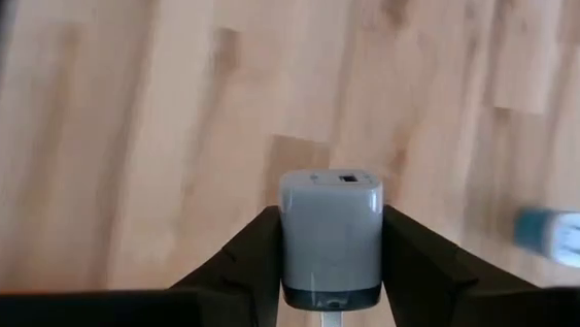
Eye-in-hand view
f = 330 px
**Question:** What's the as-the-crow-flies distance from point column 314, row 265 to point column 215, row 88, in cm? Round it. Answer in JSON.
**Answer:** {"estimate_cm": 16}

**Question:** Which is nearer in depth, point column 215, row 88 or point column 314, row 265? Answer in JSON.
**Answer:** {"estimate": "point column 314, row 265"}

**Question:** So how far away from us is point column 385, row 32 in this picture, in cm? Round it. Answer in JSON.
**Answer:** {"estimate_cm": 22}

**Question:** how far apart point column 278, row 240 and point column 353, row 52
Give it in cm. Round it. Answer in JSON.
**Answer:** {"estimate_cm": 17}

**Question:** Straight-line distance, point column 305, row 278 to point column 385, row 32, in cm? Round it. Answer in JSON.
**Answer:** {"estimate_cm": 18}

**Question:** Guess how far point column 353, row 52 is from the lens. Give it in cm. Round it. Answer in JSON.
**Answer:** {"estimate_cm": 22}

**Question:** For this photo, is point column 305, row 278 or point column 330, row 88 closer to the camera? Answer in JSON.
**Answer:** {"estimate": "point column 305, row 278"}

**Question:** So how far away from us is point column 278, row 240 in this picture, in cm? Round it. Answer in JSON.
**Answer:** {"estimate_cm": 9}

